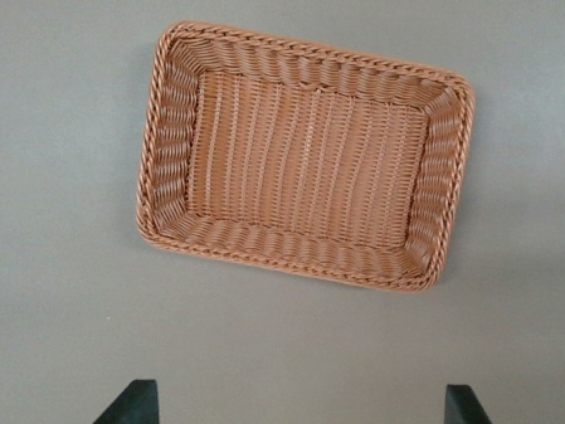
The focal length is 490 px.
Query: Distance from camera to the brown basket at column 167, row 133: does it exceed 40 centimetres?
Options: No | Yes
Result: Yes
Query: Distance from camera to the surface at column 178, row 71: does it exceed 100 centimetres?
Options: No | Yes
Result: No
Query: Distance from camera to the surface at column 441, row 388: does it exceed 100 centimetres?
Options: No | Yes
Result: No
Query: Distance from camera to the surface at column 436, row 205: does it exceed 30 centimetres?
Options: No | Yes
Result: Yes
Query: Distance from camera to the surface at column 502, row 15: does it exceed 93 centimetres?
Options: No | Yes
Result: No
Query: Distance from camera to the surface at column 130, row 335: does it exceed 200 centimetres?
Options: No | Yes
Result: No
